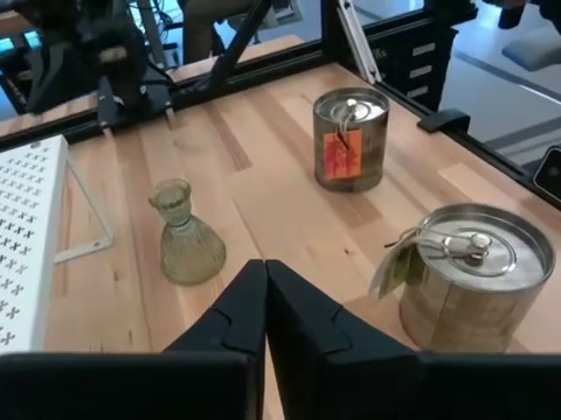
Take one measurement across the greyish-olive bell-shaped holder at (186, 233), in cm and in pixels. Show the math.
Physical span ≈ 11.0 cm
Opposite edges: (178, 178), (198, 284)
Span in pixels = √((198 - 178)² + (284 - 178)²) = 108 px
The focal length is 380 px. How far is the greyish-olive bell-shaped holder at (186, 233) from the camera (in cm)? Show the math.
Distance = focal length × physical span / span in pixels = 380 × 11.0 / 108 = 38.7 cm
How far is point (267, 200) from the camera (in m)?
0.461
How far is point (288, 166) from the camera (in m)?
0.503
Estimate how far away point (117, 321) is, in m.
0.372
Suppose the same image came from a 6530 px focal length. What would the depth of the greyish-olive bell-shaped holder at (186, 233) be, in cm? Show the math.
Distance = focal length × physical span / span in pixels = 6530 × 11.0 / 108 = 665.1 cm
